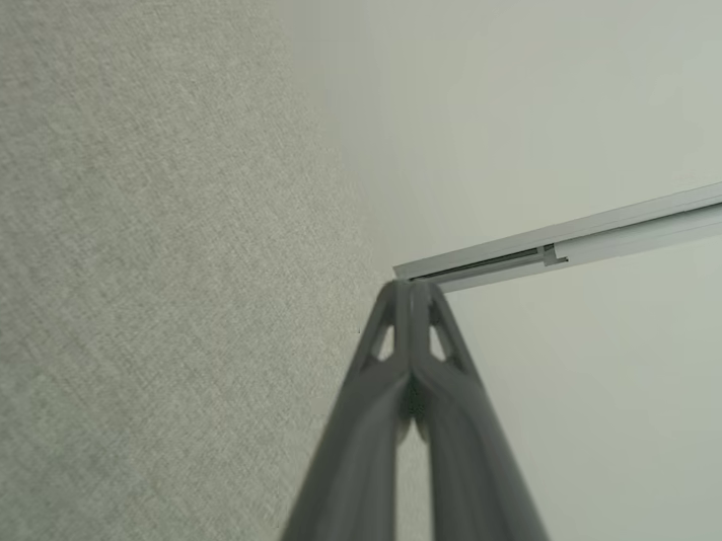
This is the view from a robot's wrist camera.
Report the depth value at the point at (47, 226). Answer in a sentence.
The point at (47, 226) is at a depth of 164mm.
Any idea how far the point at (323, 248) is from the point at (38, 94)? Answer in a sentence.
The straight-line distance between the point at (323, 248) and the point at (38, 94) is 175mm.
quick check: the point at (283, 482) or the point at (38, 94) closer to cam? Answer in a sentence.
Of the point at (283, 482) and the point at (38, 94), the one in front from the camera's view is the point at (38, 94).
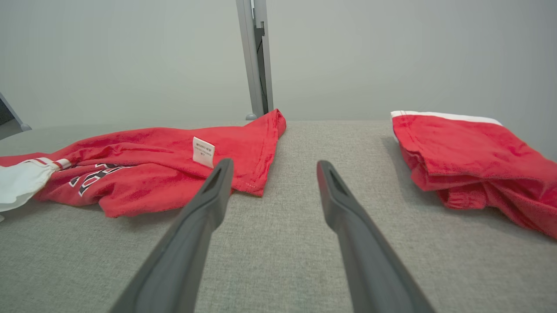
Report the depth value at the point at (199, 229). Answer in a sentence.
The point at (199, 229) is at a depth of 70mm.
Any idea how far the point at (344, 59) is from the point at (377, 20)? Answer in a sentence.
The straight-line distance between the point at (344, 59) and the point at (377, 20) is 116mm.
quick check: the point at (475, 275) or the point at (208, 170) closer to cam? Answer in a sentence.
Of the point at (475, 275) and the point at (208, 170), the one in front from the camera's view is the point at (475, 275).
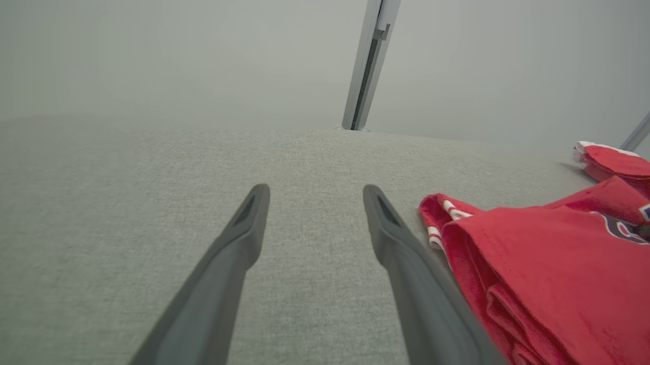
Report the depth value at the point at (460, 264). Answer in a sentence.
The point at (460, 264) is at a depth of 179mm.
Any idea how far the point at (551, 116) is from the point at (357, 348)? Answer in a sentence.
The straight-line distance between the point at (551, 116) and the point at (357, 348) is 978mm.
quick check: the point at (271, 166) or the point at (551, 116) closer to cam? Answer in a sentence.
Of the point at (271, 166) and the point at (551, 116), the one in front from the camera's view is the point at (271, 166).
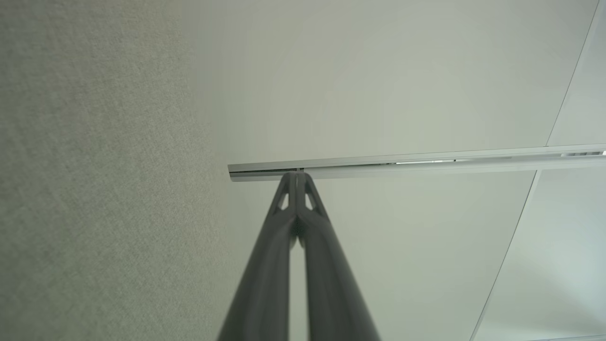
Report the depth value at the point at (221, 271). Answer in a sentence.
The point at (221, 271) is at a depth of 347mm.
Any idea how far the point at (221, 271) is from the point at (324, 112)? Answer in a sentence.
The straight-line distance between the point at (221, 271) and the point at (324, 112) is 493mm.
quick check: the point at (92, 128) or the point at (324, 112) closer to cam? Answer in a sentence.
Of the point at (92, 128) and the point at (324, 112), the one in front from the camera's view is the point at (92, 128).
